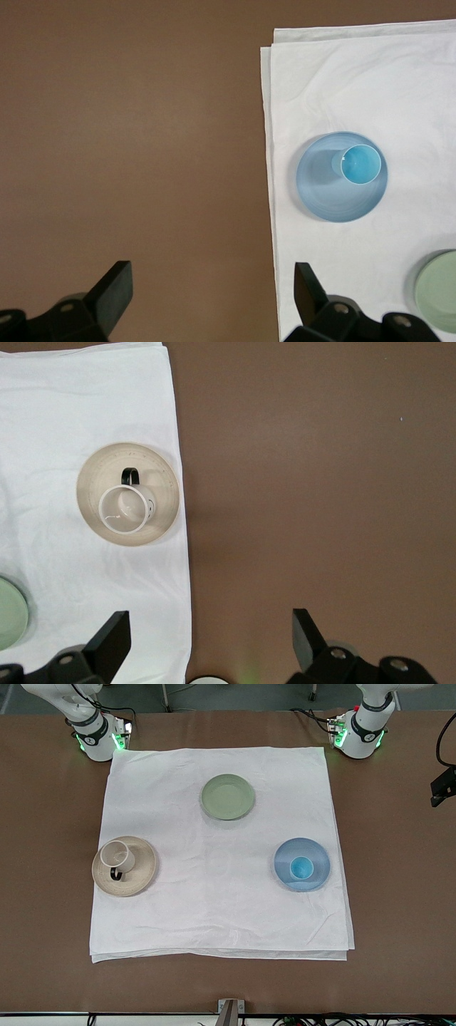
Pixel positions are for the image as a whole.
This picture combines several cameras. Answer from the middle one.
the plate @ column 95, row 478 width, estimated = 9 inches
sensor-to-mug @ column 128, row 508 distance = 24 inches
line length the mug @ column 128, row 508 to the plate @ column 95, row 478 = 4 inches
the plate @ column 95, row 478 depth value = 24 inches
